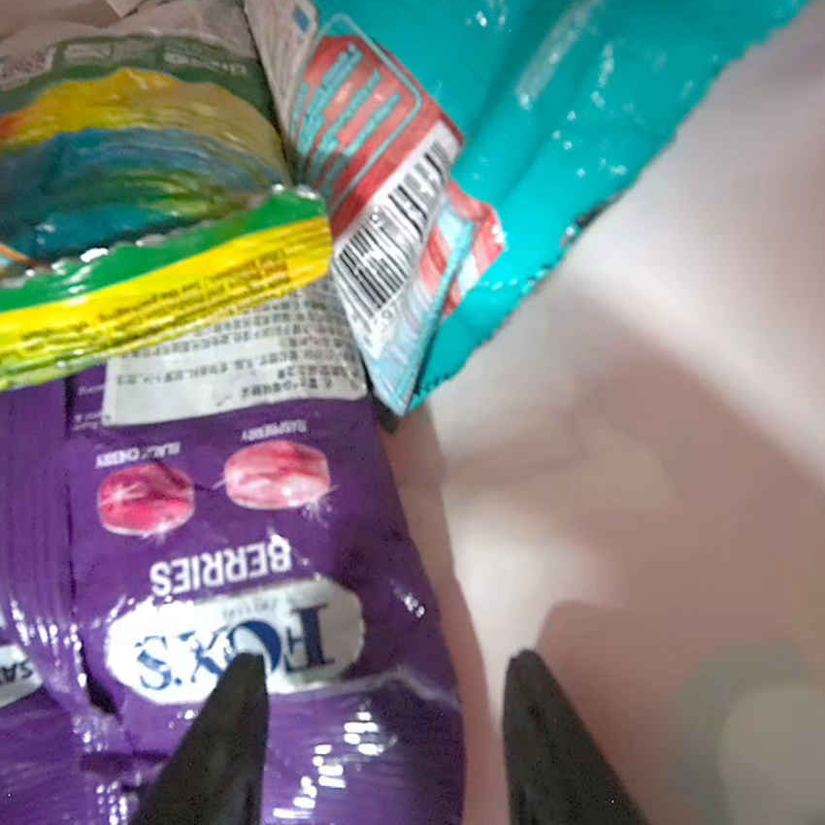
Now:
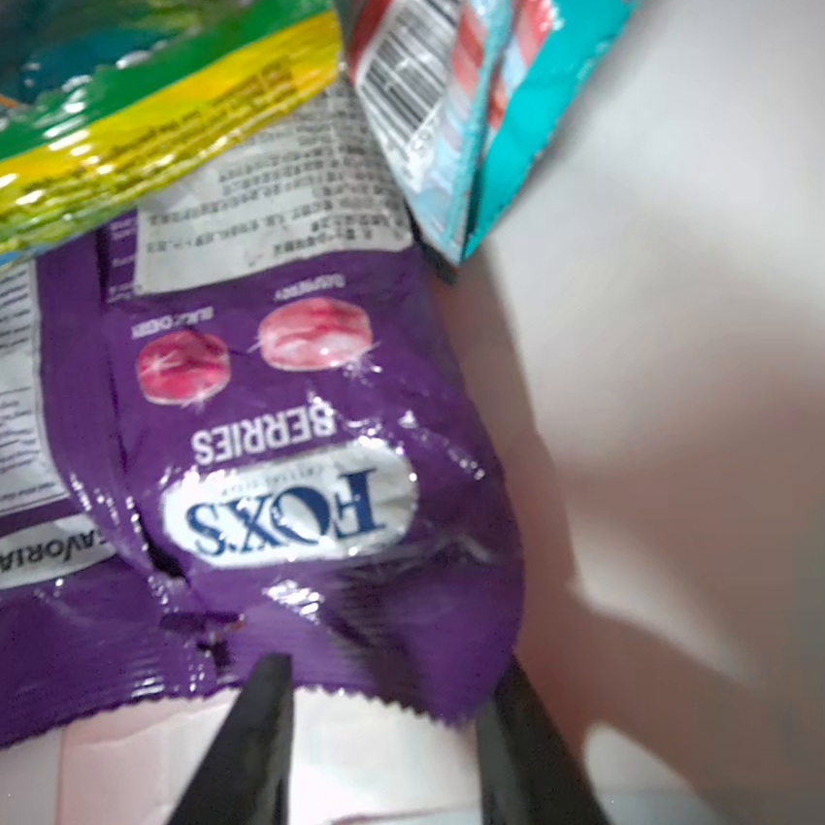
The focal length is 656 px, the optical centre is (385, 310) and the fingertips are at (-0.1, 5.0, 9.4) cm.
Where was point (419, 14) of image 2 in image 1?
[390, 216]
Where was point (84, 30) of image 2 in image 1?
[101, 203]
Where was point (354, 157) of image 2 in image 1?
[317, 312]
